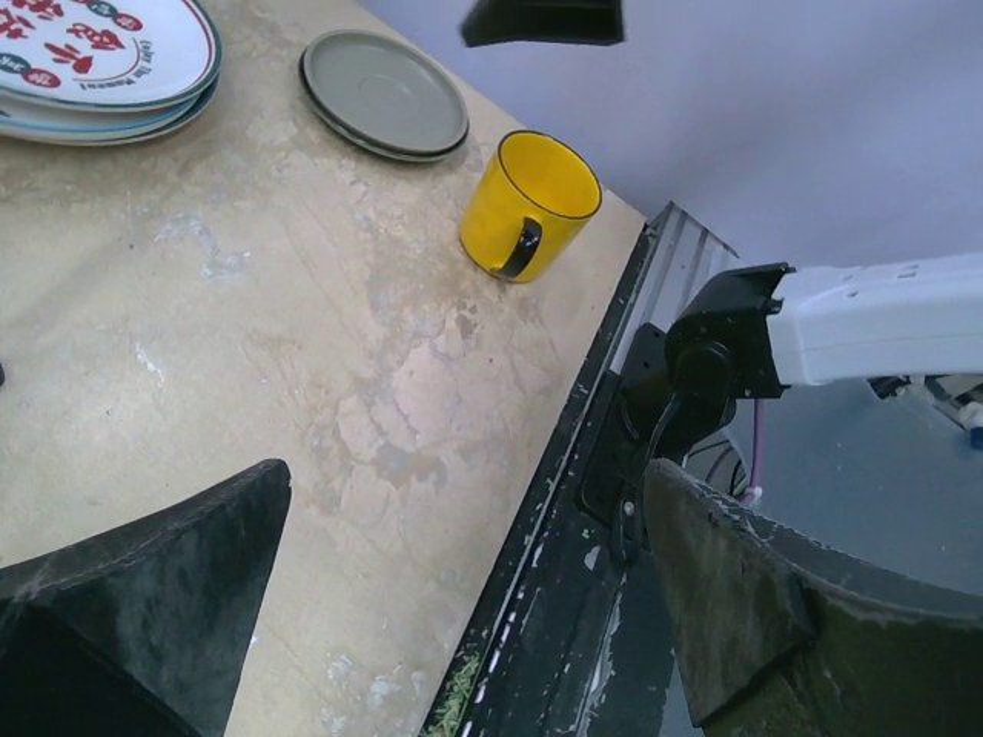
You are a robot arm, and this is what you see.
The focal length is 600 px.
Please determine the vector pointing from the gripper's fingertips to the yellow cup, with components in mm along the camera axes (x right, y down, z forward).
(11, -138, 290)
